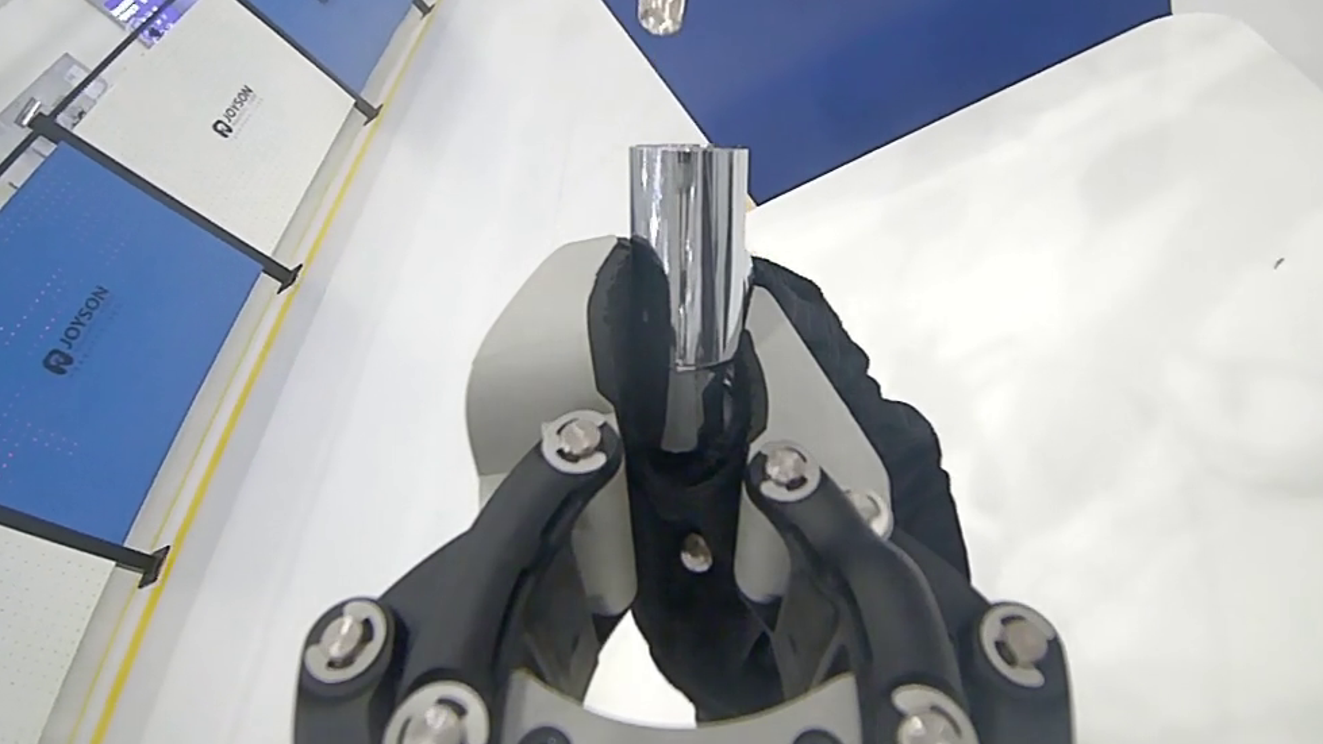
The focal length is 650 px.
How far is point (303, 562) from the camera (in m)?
1.776
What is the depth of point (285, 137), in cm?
349.6
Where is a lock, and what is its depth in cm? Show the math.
Pixel: (687, 257)
Edges: (687, 145), (692, 370)
Size in the image = √((692 − 687)² + (370 − 145)²) = 225 px
Real size ≈ 3.8 cm
Depth = focal length × real size ÷ size in the image = 650 × 3.8 ÷ 225 = 11.0 cm
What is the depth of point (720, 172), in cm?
10.9
